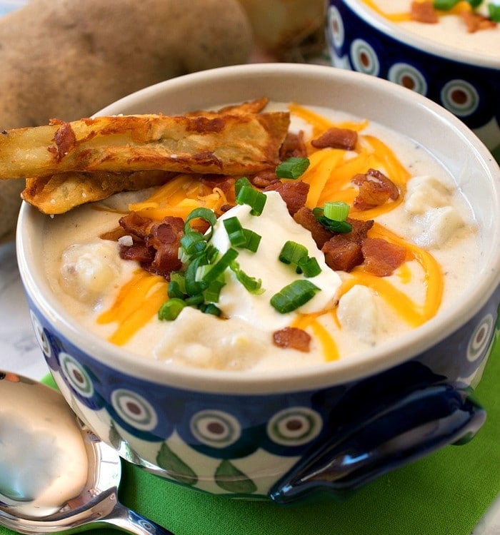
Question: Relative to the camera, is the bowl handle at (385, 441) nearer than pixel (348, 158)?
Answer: Yes

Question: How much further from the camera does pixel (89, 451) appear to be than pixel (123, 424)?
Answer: Around 0.062 m deeper.

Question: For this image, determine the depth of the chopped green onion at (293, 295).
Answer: Looks like 0.315 m.

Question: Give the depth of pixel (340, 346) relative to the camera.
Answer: Looks like 0.305 m.

